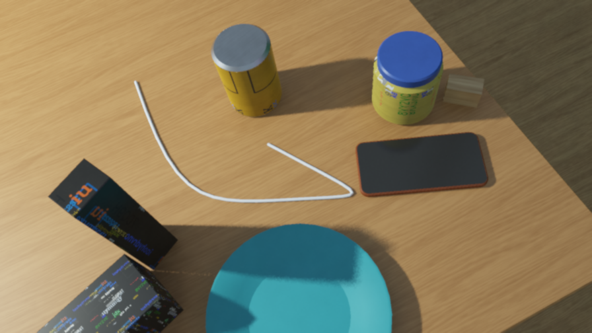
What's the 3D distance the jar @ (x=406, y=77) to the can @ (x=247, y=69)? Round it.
19 centimeters

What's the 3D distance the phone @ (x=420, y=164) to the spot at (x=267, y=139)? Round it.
20 centimeters

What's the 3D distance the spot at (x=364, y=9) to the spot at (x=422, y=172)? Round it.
29 centimeters

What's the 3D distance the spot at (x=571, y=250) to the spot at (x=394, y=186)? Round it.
21 centimeters

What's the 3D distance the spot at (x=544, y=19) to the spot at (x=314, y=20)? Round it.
149 centimeters

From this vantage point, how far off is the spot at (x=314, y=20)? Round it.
74 centimeters

